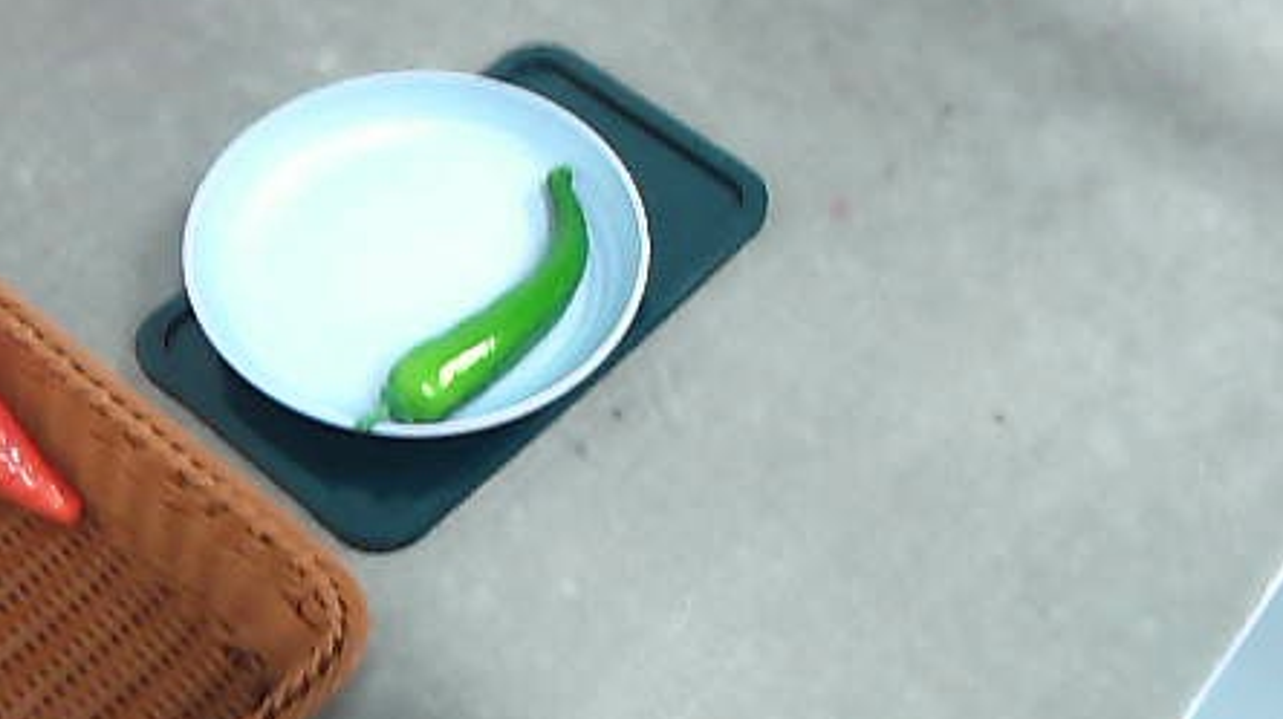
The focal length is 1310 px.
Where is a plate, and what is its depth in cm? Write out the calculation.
Position in the image: (377, 206)
Edges: (190, 291), (643, 216)
Apparent size = √((643 − 190)² + (291 − 216)²) = 459 px
True size ≈ 20.1 cm
Depth = focal length × true size / apparent size = 1310 × 20.1 / 459 = 57.4 cm
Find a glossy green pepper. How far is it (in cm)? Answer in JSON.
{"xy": [446, 371], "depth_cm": 54.3}
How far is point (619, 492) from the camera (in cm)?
54.0
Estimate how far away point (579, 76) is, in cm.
65.3
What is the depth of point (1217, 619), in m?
0.52
